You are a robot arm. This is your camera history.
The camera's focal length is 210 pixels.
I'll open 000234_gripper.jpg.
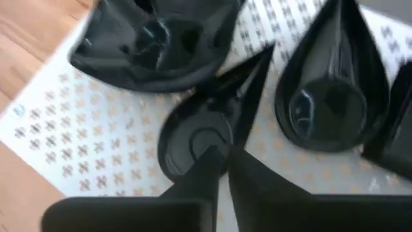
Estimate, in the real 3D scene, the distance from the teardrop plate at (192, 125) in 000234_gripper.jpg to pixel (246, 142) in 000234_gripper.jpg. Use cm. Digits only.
3.5
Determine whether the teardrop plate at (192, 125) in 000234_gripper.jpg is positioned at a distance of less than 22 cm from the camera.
Yes
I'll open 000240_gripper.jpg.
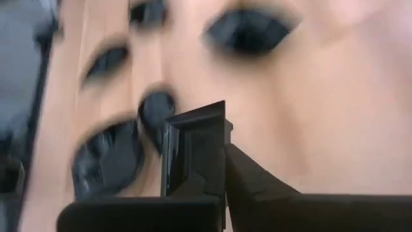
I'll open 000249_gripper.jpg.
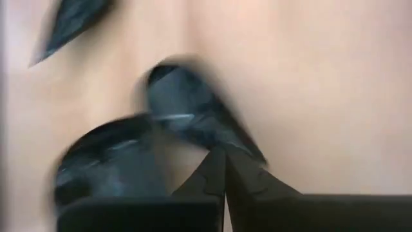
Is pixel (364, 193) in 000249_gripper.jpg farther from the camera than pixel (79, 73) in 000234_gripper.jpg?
No
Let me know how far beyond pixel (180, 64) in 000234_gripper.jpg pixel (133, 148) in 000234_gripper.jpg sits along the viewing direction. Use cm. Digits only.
2.3
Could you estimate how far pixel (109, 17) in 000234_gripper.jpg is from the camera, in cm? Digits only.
12.8
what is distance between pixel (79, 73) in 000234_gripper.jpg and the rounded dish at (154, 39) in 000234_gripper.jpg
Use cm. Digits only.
7.7
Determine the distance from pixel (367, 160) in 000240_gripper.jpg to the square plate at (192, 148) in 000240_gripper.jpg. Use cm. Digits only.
17.2
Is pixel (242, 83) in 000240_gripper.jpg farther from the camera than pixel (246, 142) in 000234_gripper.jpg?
Yes
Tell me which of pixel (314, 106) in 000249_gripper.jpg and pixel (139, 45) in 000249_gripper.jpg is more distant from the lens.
pixel (139, 45) in 000249_gripper.jpg
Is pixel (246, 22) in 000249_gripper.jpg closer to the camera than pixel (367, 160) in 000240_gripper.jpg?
Yes
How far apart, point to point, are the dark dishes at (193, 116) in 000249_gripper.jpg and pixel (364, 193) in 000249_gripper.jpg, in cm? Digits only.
10.2
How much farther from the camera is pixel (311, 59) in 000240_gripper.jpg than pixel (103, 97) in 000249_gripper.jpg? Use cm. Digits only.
7.7
